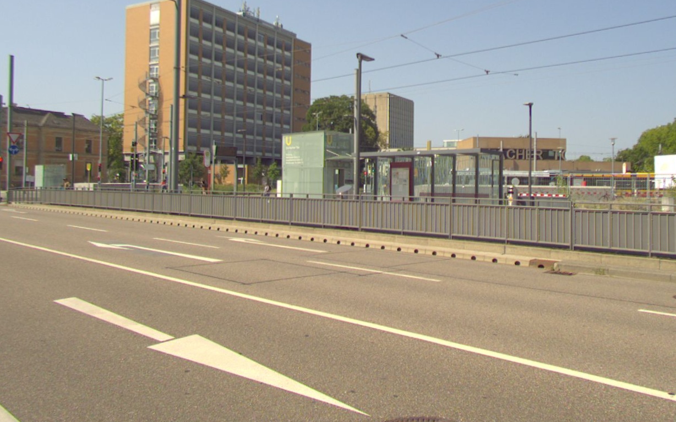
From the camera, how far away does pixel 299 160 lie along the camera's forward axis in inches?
1287

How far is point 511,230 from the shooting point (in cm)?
1144

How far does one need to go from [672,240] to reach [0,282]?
10.7 m

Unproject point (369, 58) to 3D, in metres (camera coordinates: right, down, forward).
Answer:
(0.86, -4.04, 14.71)

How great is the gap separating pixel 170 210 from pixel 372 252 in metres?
11.4

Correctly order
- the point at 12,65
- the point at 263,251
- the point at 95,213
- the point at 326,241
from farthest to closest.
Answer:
the point at 12,65
the point at 95,213
the point at 326,241
the point at 263,251

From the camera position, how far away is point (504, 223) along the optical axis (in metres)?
11.6

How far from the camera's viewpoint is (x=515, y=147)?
71.3 metres

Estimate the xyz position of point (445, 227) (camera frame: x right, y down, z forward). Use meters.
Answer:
(2.50, 0.37, 12.60)

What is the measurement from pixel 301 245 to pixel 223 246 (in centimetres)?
188

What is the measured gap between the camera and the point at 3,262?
9.99m

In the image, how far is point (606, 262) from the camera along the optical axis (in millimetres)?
9905

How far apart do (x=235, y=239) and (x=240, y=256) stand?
423 centimetres

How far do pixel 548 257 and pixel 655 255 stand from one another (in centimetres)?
194

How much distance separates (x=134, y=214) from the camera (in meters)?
23.3

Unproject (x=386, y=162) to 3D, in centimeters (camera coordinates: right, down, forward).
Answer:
(250, -240, 2769)

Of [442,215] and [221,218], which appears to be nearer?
[442,215]

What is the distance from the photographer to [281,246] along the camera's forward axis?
1368cm

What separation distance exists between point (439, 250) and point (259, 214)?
23.9 feet

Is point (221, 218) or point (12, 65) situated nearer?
point (221, 218)

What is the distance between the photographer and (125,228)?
18.7 m

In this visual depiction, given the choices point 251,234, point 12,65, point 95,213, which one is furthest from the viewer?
point 12,65

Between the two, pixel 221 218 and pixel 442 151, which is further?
pixel 442 151
